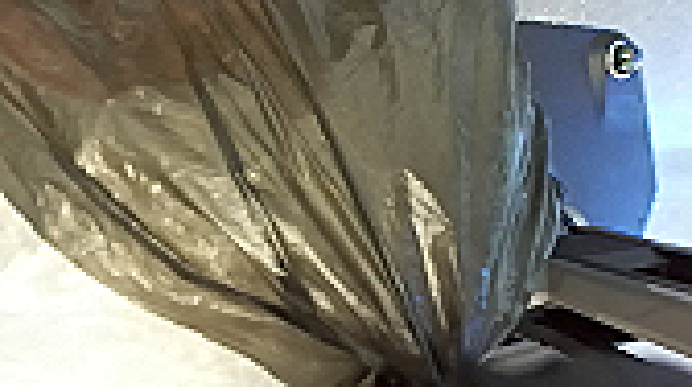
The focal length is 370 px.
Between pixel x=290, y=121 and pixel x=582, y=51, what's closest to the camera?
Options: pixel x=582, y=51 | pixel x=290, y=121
pixel x=290, y=121
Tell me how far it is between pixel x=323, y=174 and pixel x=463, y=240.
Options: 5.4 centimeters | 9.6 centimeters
5.4 centimeters
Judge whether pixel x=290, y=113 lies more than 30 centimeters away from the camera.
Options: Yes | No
No
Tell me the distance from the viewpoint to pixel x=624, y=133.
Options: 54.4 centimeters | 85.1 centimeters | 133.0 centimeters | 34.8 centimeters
54.4 centimeters
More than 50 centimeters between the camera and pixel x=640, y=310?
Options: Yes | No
No
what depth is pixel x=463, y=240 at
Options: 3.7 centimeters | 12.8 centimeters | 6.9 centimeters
12.8 centimeters
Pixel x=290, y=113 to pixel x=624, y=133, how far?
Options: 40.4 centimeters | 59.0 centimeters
59.0 centimeters
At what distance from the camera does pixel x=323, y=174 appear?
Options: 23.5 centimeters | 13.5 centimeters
13.5 centimeters
